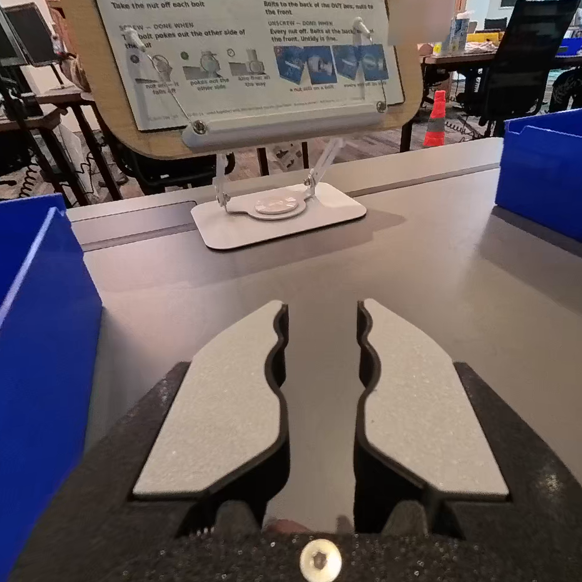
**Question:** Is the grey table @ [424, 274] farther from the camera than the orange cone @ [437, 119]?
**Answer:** No.

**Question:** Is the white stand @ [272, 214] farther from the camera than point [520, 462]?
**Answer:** Yes.

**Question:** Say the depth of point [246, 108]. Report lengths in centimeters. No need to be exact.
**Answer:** 36 centimeters.

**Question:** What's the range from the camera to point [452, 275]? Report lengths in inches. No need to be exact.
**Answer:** 13 inches.

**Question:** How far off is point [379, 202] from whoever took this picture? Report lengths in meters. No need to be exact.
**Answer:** 0.51 meters.

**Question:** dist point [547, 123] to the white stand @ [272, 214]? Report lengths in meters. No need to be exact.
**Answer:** 0.38 meters.

